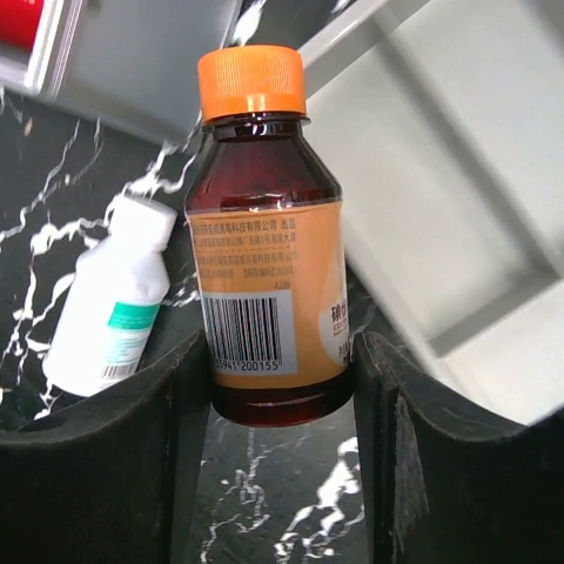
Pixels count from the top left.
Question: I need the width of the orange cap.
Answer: roughly 0.015 metres

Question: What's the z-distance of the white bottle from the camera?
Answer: roughly 0.220 metres

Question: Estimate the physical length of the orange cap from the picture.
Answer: roughly 0.026 metres

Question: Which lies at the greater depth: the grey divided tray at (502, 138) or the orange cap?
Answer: the grey divided tray

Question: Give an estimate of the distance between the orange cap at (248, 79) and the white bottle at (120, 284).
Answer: roughly 0.141 metres

